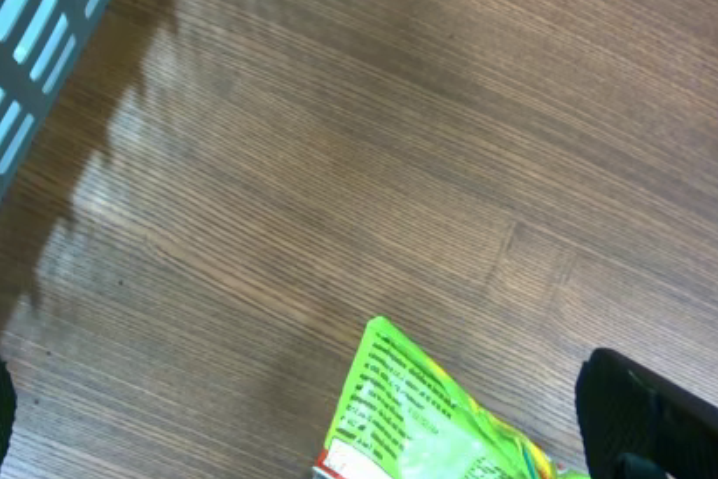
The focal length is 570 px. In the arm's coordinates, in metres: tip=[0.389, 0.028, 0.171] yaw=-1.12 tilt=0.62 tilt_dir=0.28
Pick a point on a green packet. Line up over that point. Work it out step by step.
Green packet: pixel (414, 441)
Going straight down, the gripper lands at: (252, 310)
Error right in the picture: about 0.072 m
Error up in the picture: about -0.056 m
Picture right, in the arm's axes = (cos(yaw), sin(yaw)) = (cos(-1.12), sin(-1.12)) = (0.436, -0.900)
Picture up, in the arm's axes = (-sin(yaw), cos(yaw)) = (0.900, 0.436)
Move = error right * picture right + error up * picture up = 0.072 * (0.436, -0.900) + (-0.056) * (0.900, 0.436) = (-0.019, -0.089) m
Goal = tip + move = (0.389, 0.028) + (-0.019, -0.089) = (0.370, -0.061) m
Distance to move = sqrt((-0.019)^2 + (-0.089)^2) = 0.091 m
Lined up before moving (within 0.02 m)? 0.091 >= 0.02, so no
